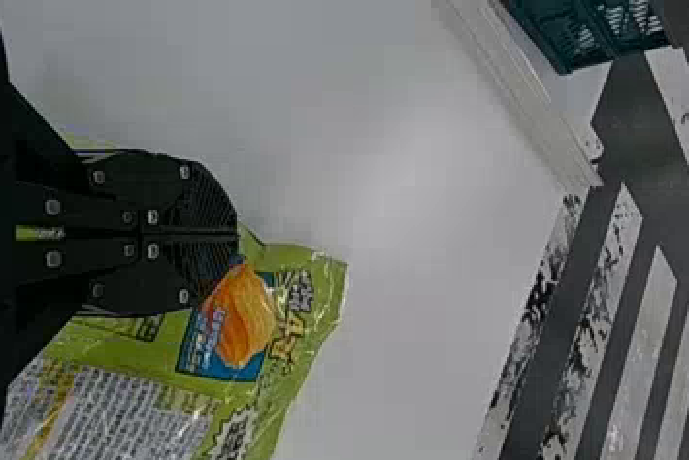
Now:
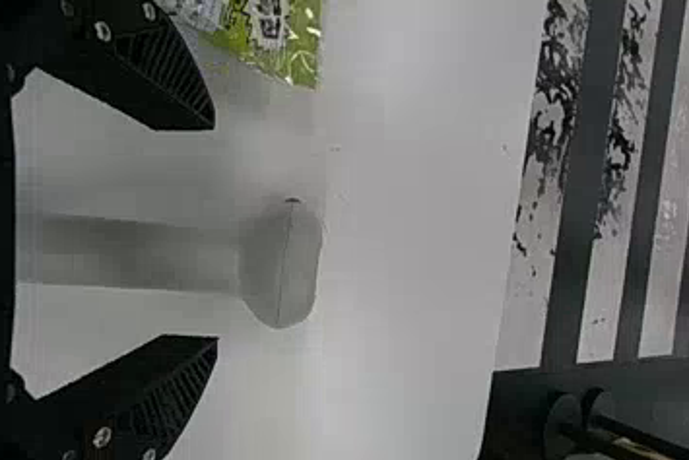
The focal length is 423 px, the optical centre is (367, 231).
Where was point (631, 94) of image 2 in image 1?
[595, 324]
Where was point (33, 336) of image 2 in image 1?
out of view
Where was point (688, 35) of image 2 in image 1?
[653, 281]
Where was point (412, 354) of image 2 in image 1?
out of view
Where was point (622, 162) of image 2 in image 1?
[577, 386]
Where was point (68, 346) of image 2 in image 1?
out of view
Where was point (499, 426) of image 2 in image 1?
out of view
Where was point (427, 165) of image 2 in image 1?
out of view
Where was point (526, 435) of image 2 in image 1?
out of view
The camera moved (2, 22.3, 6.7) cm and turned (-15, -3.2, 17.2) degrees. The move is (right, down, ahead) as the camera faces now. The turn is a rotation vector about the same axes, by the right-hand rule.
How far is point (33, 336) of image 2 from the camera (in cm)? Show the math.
Match in image 1: out of view, so can't triangulate
Estimated depth ≈ 20.1 cm
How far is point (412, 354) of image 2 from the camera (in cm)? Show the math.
Match in image 1: out of view, so can't triangulate
Estimated depth ≈ 34.9 cm
